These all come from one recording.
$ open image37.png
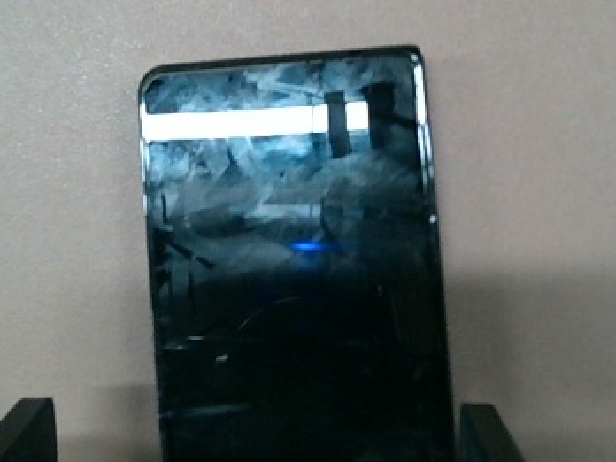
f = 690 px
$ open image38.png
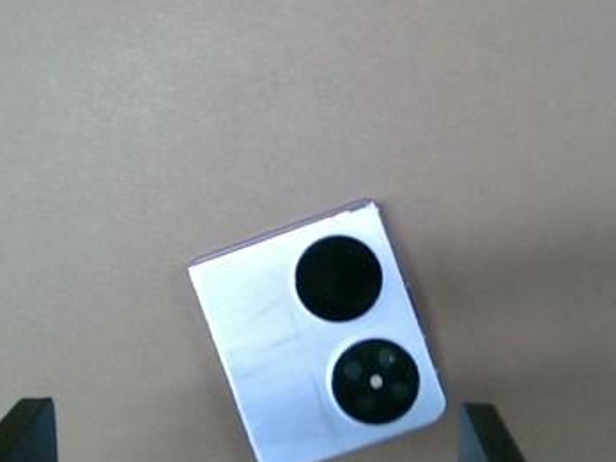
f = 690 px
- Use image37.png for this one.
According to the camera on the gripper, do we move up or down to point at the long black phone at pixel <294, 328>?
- Up in the wrist-cam view.
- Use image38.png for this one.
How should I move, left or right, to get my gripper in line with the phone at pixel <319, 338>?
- Right, that's it.
